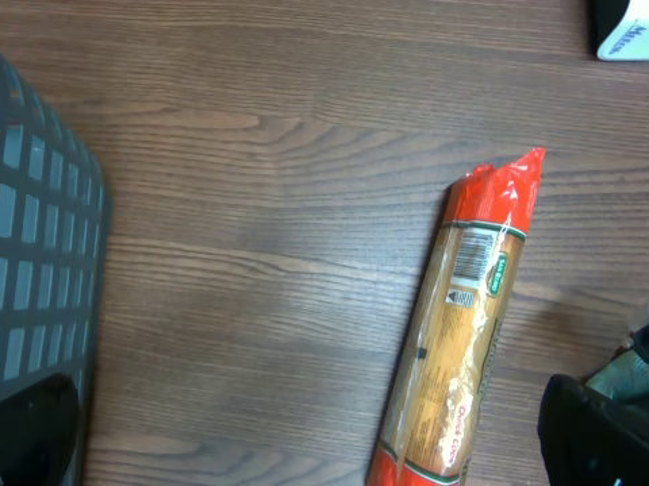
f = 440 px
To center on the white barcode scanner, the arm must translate right.
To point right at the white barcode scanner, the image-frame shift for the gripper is up.
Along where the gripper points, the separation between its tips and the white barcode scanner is 32.4 cm.
